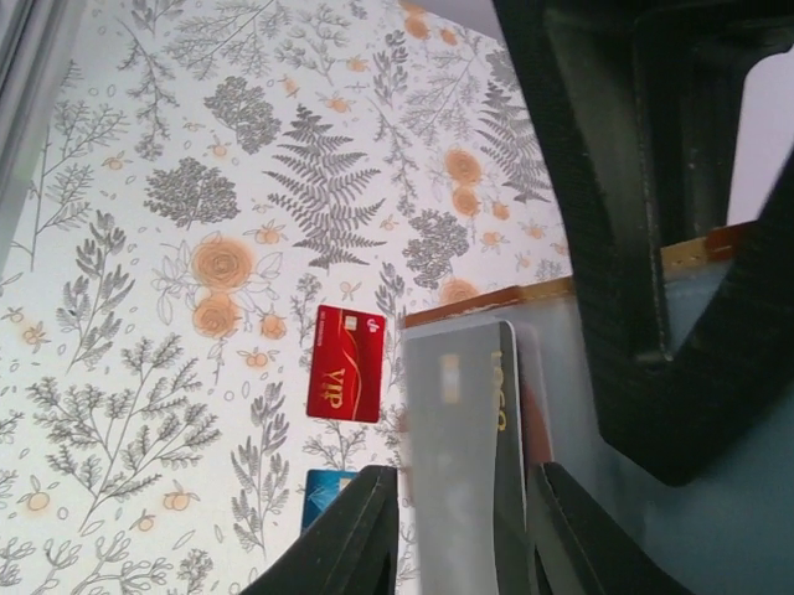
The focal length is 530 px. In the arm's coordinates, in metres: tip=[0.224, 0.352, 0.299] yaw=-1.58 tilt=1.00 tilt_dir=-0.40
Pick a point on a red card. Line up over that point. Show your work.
Red card: pixel (351, 331)
Going straight down, the gripper lands at: (468, 491)
Offset right in the image ~ 0.060 m, after correcting for the viewing angle (in raw pixels, the point is left of the landing spot)
Offset up in the image ~ 0.147 m
Image right, in the arm's axes = (cos(yaw), sin(yaw)) = (cos(-1.58), sin(-1.58)) = (-0.009, -1.000)
Image up, in the arm's axes = (-sin(yaw), cos(yaw)) = (1.000, -0.009)
Move = offset right * image right + offset up * image up = 0.060 * (-0.009, -1.000) + 0.147 * (1.000, -0.009) = (0.146, -0.061) m
New position = tip + move = (0.224, 0.352) + (0.146, -0.061) = (0.370, 0.291) m
Length of the move = sqrt(0.146**2 + (-0.061)**2) = 0.158 m
Lined up to begin with (within 0.02 m)? 0.158 >= 0.02, so no
